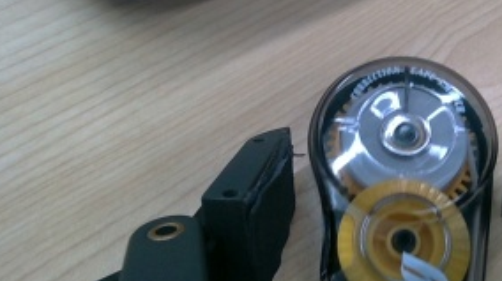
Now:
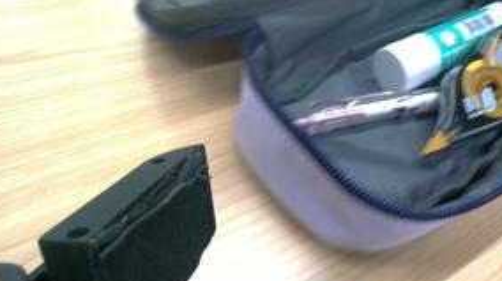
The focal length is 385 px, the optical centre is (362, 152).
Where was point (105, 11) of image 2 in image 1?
out of view
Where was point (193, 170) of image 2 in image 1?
on the gripper
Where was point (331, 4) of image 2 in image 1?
out of view
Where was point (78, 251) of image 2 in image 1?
on the gripper
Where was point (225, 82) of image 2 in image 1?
out of view
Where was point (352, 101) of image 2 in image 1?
out of view
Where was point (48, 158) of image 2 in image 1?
out of view
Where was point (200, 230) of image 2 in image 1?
on the gripper
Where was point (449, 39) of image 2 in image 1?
out of view
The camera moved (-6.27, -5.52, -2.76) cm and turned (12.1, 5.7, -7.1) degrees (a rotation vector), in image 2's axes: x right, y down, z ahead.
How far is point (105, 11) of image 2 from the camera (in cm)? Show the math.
Same point in image 1: out of view, so can't triangulate
Depth ≈ 21.8 cm
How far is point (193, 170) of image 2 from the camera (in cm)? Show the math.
Same point in image 1: it moves with the camera, so can't triangulate
Depth ≈ 8.0 cm
